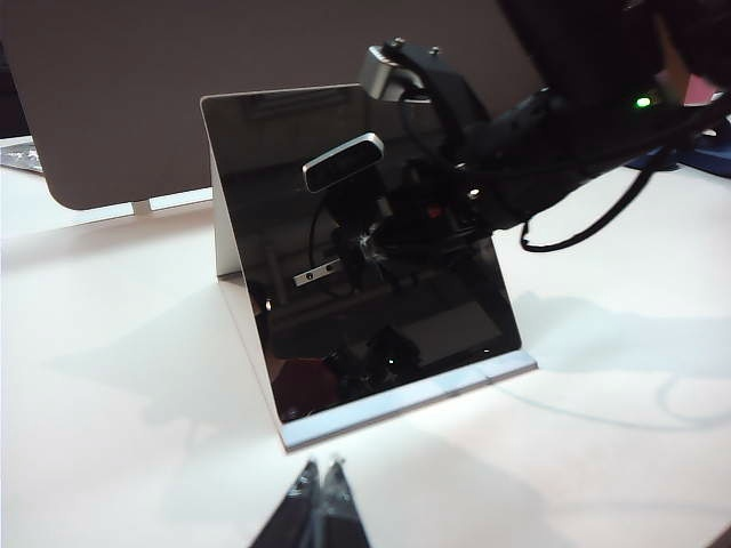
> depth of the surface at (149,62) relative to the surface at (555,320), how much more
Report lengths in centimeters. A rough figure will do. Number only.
17
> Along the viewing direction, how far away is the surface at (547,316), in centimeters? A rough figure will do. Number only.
45
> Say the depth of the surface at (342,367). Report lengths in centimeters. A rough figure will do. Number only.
36
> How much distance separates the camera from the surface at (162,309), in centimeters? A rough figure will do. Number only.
48
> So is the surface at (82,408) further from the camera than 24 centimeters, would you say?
Yes
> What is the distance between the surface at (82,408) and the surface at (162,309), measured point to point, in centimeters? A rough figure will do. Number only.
13
